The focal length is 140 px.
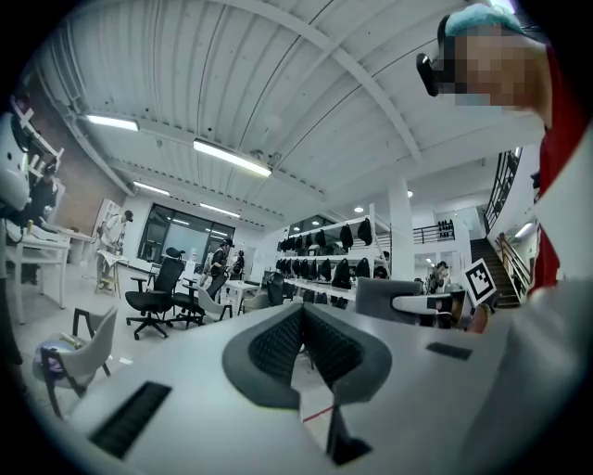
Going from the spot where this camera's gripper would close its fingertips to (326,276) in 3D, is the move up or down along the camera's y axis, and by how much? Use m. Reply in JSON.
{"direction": "down", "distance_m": 0.454}

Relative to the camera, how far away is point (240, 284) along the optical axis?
2559 millimetres

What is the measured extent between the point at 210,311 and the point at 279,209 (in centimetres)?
320.8

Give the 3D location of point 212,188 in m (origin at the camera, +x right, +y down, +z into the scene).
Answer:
(-2.339, -1.251, 3.315)

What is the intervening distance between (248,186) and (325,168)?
1.86 metres

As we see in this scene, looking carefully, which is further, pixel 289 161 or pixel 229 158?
pixel 289 161

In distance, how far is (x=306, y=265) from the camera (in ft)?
6.74

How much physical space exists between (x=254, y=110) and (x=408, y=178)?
2.32 meters

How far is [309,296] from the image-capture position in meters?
1.75

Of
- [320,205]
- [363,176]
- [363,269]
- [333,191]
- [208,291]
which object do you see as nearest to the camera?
[363,269]

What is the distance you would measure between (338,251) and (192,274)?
4.90 m

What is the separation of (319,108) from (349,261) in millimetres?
1777

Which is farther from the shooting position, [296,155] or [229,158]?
[296,155]

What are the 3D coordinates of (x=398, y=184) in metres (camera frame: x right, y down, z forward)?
(1.411, -0.724, 1.673)

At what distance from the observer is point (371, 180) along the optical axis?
7.060 feet

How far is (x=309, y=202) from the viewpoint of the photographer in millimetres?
3363

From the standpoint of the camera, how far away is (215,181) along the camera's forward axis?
295.7cm

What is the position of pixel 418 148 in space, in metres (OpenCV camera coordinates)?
(1.491, -1.082, 1.264)

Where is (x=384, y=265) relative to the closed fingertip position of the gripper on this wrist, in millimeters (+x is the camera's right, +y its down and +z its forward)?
(985, 303, 1344)

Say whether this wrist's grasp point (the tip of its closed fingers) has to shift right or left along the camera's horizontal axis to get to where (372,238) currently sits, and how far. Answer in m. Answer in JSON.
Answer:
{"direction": "right", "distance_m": 0.724}

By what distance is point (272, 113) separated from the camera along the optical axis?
1.37 metres

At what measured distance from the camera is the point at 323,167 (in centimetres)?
220.3

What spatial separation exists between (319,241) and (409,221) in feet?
4.01

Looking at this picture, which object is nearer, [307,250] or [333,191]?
[307,250]

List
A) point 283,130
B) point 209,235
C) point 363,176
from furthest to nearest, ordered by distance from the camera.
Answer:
1. point 209,235
2. point 363,176
3. point 283,130

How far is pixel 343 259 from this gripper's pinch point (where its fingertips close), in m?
1.51

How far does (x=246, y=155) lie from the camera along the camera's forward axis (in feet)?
6.72
